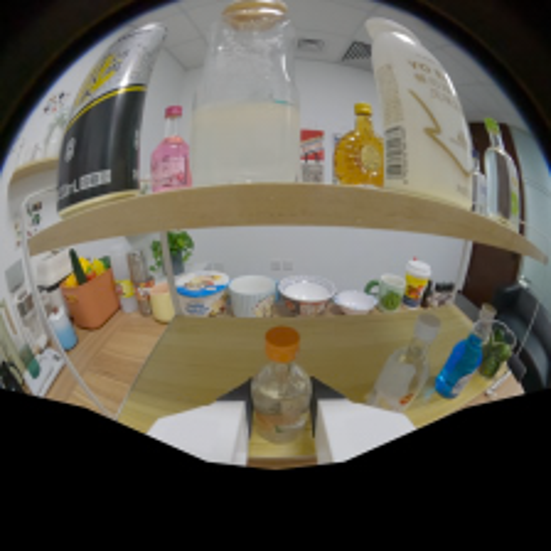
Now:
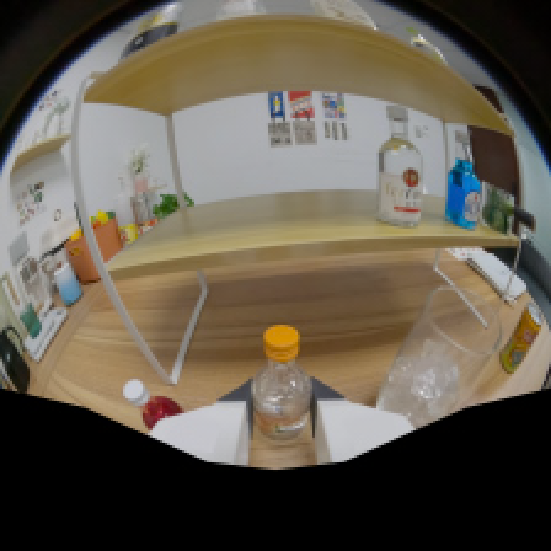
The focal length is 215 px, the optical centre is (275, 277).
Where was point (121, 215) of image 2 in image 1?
[117, 268]
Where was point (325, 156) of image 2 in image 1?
hidden
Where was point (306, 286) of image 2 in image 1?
hidden
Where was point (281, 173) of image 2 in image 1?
hidden
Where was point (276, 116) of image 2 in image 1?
hidden
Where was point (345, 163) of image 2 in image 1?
hidden
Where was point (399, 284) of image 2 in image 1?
hidden
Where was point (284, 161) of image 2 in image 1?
hidden
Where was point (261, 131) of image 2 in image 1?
hidden
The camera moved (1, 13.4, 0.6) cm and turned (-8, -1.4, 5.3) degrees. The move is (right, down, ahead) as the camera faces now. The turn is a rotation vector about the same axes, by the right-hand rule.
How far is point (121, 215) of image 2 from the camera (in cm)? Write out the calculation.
In image 1: (117, 268)
Lens distortion: too large to triangulate
Depth by eye ≈ 50.2 cm
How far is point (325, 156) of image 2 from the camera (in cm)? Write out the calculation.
In image 1: hidden, so can't triangulate
Depth by eye ≈ 166.1 cm
